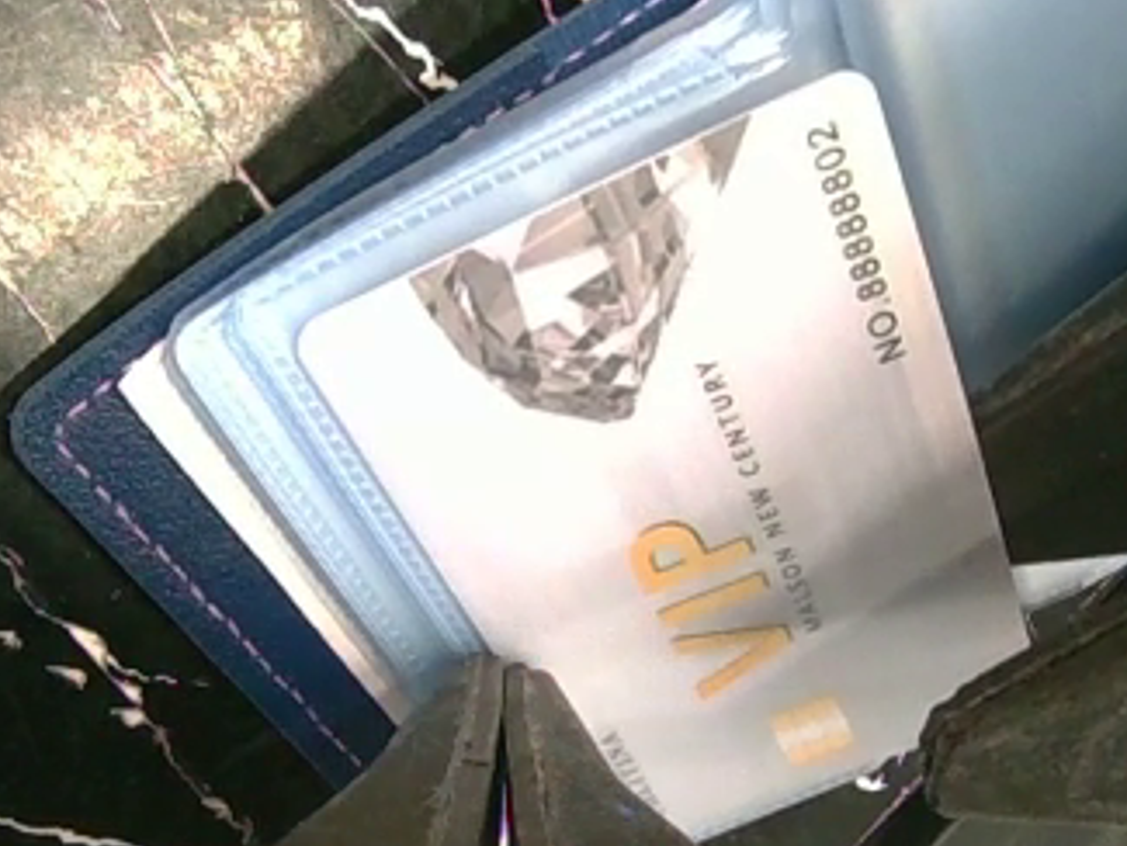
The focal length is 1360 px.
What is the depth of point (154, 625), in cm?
13.4
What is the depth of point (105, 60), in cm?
11.4
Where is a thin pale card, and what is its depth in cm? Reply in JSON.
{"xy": [660, 414], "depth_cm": 13.1}
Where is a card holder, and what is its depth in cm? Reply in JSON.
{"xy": [1083, 15], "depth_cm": 12.7}
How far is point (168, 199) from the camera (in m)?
0.12
